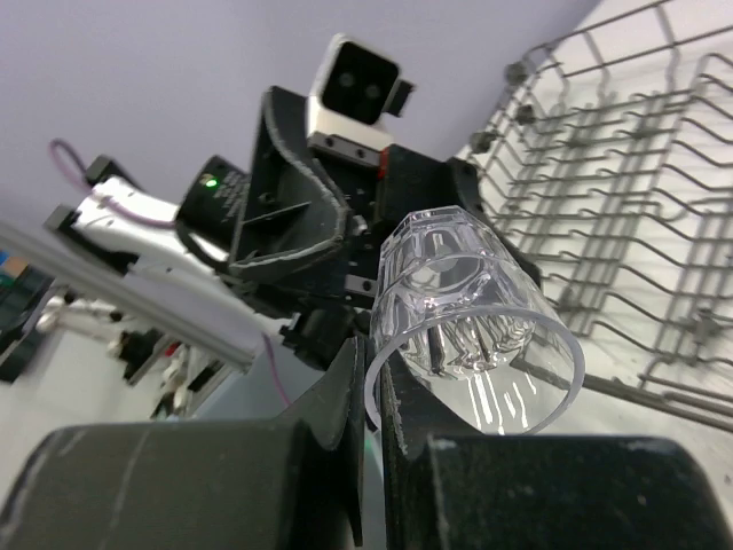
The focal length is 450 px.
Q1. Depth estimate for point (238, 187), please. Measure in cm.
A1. ~29.8 cm

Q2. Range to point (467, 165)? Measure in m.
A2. ~0.279 m

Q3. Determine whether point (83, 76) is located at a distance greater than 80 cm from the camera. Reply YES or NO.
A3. NO

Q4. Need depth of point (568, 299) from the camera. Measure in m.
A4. ~0.466 m

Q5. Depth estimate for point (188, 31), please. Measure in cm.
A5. ~61.3 cm

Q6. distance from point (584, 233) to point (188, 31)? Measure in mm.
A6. ~581 mm

